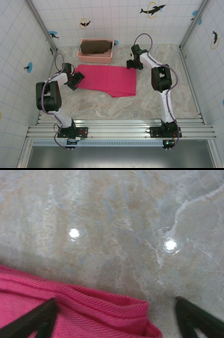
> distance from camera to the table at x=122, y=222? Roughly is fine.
10cm.
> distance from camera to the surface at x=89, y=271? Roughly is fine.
11cm.
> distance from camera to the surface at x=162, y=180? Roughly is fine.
9cm.
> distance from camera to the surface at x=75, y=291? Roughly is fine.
10cm.
